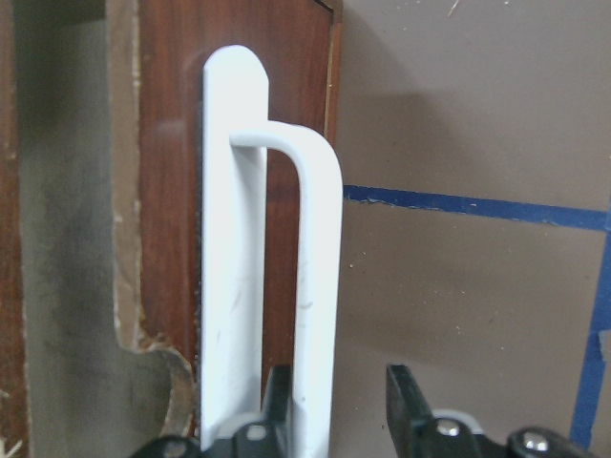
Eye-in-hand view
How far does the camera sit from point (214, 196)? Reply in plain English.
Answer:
Roughly 126 mm.
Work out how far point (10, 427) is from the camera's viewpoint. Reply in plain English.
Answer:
Estimated at 133 mm.
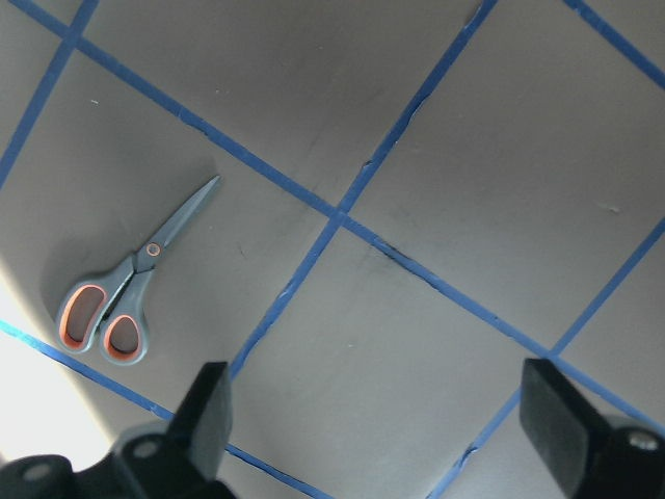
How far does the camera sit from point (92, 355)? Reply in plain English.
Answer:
Roughly 420 mm.
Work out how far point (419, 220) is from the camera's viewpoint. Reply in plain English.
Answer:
Estimated at 405 mm.
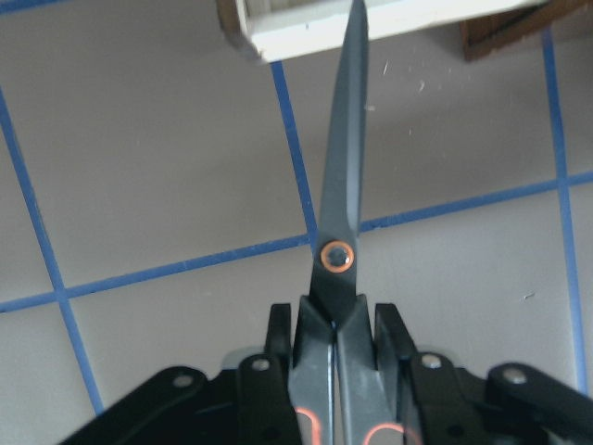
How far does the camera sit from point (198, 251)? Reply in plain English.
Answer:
Roughly 393 mm.
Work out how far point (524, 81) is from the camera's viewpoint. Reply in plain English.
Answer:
Estimated at 382 mm.
